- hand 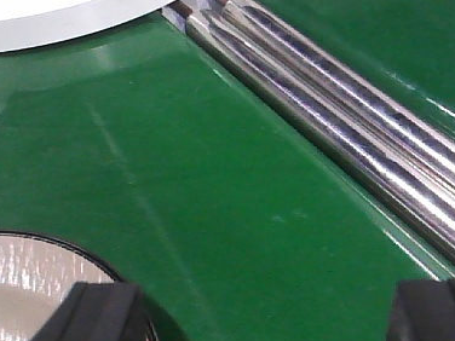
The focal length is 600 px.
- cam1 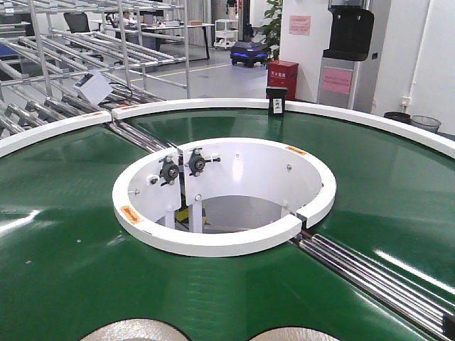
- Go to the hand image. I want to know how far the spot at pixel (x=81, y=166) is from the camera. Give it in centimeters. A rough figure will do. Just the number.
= 44
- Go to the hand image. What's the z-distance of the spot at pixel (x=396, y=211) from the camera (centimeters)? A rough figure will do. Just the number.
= 40
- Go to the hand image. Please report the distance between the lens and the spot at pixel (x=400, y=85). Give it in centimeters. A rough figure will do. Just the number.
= 47
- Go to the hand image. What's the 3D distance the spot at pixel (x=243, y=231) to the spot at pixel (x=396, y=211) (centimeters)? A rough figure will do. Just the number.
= 10
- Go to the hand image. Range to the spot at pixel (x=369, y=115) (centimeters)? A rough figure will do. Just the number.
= 45
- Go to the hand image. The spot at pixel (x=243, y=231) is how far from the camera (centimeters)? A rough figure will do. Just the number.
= 39
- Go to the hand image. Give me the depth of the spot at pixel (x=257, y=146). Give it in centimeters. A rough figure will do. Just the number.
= 44
